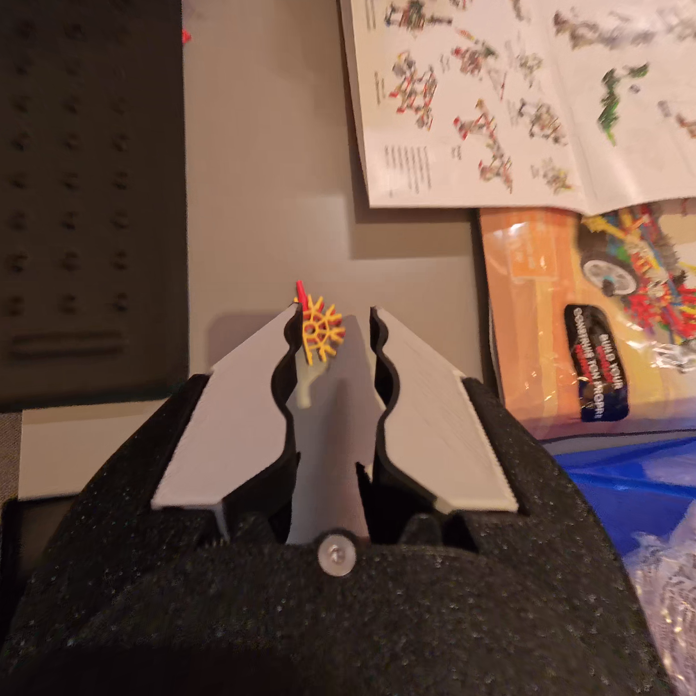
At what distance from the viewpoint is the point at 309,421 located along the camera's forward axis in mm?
184

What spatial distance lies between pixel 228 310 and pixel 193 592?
0.514ft

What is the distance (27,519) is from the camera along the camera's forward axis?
0.508 feet

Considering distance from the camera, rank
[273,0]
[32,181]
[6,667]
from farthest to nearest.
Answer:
1. [273,0]
2. [32,181]
3. [6,667]

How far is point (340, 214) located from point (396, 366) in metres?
0.14

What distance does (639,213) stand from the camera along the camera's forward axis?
0.747 feet

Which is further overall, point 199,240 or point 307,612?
point 199,240

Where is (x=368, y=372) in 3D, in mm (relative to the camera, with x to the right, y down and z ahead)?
(11, 14, 192)

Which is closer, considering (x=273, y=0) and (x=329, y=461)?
(x=329, y=461)

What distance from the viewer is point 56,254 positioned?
0.520 ft

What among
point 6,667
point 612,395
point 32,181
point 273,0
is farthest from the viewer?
point 273,0

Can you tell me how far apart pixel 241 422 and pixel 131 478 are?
24 mm

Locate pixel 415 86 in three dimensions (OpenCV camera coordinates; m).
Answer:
(0.039, -0.153, 0.194)

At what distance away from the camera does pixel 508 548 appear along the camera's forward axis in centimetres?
5.7

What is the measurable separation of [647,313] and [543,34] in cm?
20.1

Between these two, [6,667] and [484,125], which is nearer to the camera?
[6,667]

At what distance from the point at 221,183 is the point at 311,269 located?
0.07 m

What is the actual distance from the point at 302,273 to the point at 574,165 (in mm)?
180

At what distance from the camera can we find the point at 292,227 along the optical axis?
0.20 metres

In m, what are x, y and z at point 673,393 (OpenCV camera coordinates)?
(0.193, 0.027, 0.203)

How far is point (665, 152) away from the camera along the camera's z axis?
0.21 m

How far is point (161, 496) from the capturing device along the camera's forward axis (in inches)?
2.47

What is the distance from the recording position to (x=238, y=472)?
0.07 metres
